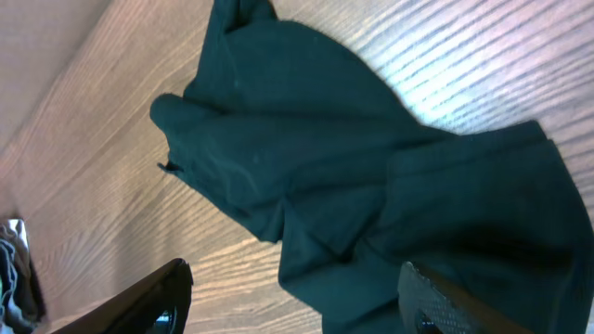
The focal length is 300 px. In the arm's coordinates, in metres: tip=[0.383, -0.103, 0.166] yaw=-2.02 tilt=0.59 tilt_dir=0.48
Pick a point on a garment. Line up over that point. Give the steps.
Garment: at (378, 191)
Going straight down, the gripper lands at: (386, 198)
Gap right in the image ≈ -0.007 m
Gap up in the image ≈ 0.005 m
Image right, in the arm's axes = (cos(yaw), sin(yaw)) = (cos(-2.02), sin(-2.02)) = (-0.434, -0.901)
Image up, in the arm's axes = (-sin(yaw), cos(yaw)) = (0.901, -0.434)
Move = gap right · image right + gap up · image up = -0.007 · (-0.434, -0.901) + 0.005 · (0.901, -0.434) = (0.008, 0.004) m
New position = tip + move = (0.383, -0.103) + (0.008, 0.004) = (0.391, -0.099) m
Length of the move = √(0.008² + 0.004²) = 0.009 m
Lined up before moving (within 0.02 m)? 0.009 < 0.02, so yes
